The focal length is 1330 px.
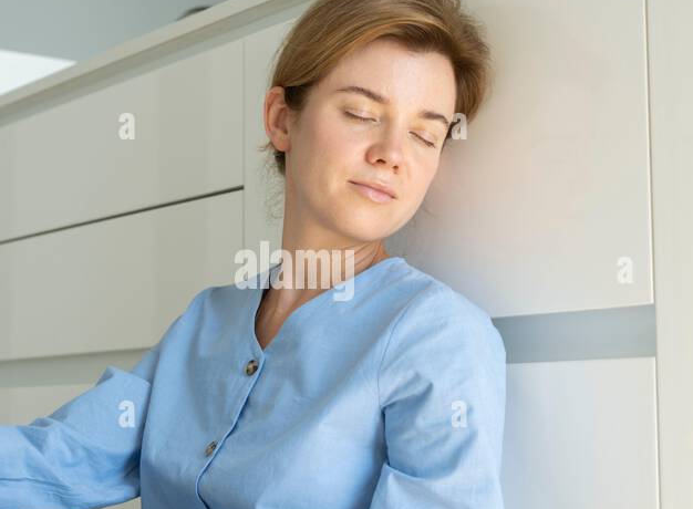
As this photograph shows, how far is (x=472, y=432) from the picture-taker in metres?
1.29

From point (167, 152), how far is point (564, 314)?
0.98 meters

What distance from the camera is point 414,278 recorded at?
4.89 ft

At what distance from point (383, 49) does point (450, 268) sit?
32 centimetres

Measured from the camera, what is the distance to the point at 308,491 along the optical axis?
1353mm

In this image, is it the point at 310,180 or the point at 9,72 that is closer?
the point at 310,180

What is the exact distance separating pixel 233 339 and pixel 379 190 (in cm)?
25

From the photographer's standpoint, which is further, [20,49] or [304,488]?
[20,49]

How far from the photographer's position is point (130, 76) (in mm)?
2530

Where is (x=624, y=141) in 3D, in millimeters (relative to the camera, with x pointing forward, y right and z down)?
(1502, 309, -125)

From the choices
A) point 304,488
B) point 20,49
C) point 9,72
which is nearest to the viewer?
point 304,488

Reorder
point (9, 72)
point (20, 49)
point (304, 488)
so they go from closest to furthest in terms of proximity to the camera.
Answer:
1. point (304, 488)
2. point (9, 72)
3. point (20, 49)

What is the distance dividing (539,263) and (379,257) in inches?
7.6

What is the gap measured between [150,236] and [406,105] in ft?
3.03

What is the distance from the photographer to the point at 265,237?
2065 mm

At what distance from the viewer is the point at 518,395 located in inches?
62.4

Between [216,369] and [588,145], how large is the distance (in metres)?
0.51

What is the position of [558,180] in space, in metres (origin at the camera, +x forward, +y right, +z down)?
(1.58, 0.25, -0.09)

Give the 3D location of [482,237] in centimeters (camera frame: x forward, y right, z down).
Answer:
(167, 17, -2)

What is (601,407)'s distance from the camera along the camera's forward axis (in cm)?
148

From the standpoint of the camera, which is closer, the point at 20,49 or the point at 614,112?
the point at 614,112

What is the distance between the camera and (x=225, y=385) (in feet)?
5.10

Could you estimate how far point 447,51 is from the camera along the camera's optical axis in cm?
158
